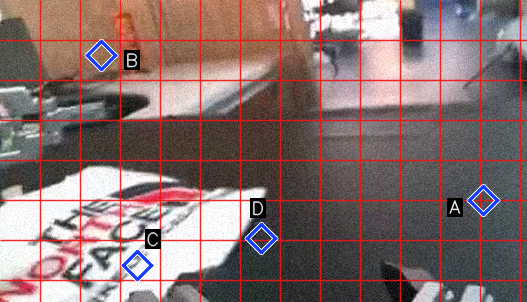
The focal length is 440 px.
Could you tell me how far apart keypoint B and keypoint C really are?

Around 1.619 m.

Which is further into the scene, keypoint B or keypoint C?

Looks like keypoint B.

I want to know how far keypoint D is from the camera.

Estimated at 0.399 m.

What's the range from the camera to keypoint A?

I'd say 0.372 m.

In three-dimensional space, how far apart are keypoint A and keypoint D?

Approximately 0.202 m.

